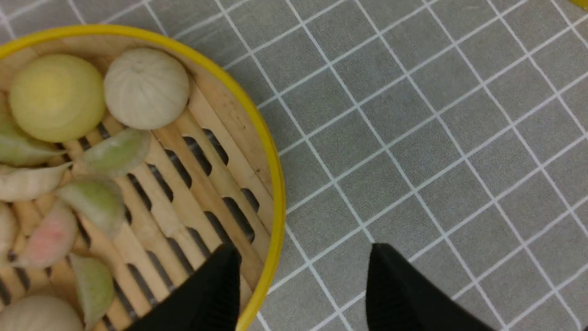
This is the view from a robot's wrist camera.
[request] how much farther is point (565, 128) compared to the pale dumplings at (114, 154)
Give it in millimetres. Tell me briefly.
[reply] Something like 56 millimetres.
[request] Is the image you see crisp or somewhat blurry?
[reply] Somewhat blurry
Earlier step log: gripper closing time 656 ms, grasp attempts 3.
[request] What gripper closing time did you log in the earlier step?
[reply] 656 ms
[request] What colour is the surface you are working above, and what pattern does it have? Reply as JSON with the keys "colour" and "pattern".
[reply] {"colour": "grey", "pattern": "grid of white lines"}
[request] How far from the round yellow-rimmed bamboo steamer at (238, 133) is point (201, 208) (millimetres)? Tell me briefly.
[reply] Just about 54 millimetres.
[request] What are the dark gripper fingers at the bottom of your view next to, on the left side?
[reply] A round container with a slatted base
